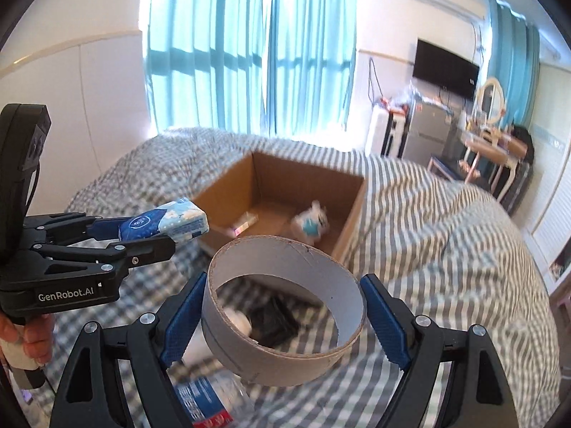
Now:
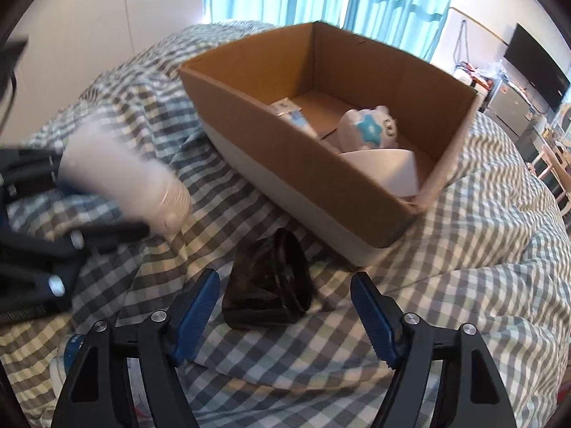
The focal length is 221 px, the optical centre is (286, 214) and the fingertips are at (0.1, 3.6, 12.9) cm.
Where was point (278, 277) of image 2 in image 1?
[280, 318]
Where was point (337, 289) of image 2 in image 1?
[311, 318]
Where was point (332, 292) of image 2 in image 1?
[308, 321]
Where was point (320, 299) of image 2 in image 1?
[303, 326]
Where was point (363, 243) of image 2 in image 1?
[311, 291]
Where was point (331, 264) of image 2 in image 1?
[302, 307]
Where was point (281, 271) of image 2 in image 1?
[280, 316]
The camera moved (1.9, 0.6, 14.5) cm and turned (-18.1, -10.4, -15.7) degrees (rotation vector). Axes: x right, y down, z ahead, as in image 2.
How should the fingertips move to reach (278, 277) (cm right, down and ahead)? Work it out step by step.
Match in image 1: (280, 318)
Lens distortion: too large to triangulate
Depth by eye ≈ 12.4 cm
Right of the camera ≈ -0.4 cm
Down from the camera ≈ 3.7 cm
From the fingertips = (right, down, depth) − fingertips = (-0.4, 3.7, 12.4) − (0.1, 3.6, 12.9) = (-0.5, 0.1, -0.5) cm
Between the fingers? yes
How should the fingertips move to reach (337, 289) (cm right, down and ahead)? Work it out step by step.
Match in image 1: (311, 318)
Lens distortion: too large to triangulate
Depth by eye ≈ 16.1 cm
Right of the camera ≈ 4.0 cm
Down from the camera ≈ 5.8 cm
From the fingertips = (right, down, depth) − fingertips = (4.0, 5.8, 16.1) − (0.1, 3.6, 12.9) = (3.9, 2.2, 3.2) cm
Between the fingers? no
